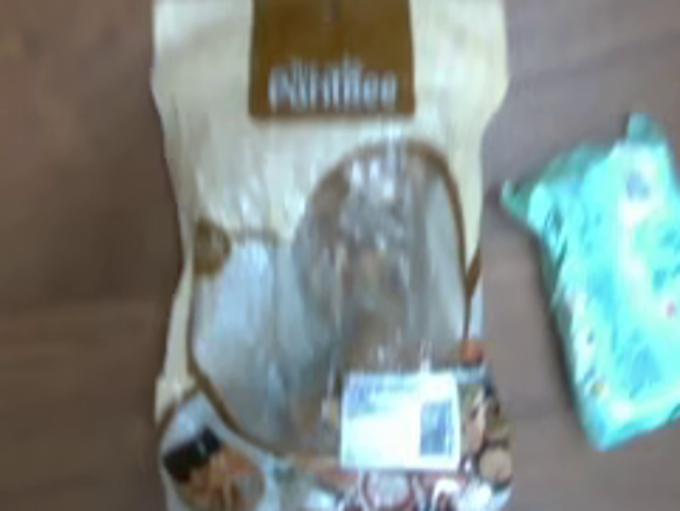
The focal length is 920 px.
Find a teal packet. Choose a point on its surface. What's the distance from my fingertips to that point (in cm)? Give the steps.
Where the fingertips would meet: at (353, 451), depth ≈ 9.5 cm
Teal packet: at (656, 359), depth ≈ 38.3 cm
Ahead = object depth - fingertip depth = 38.3 - 9.5 = 28.8 cm
Right of the fingertips ≈ 12.4 cm
Down from the fingertips ≈ 6.4 cm
Distance = sqrt(ahead^2 + right^2 + down^2) = sqrt(28.8^2 + 12.4^2 + 6.4^2) = 32.0 cm
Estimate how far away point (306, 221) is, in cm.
37.9
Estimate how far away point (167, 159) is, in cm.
40.4
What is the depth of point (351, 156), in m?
0.387
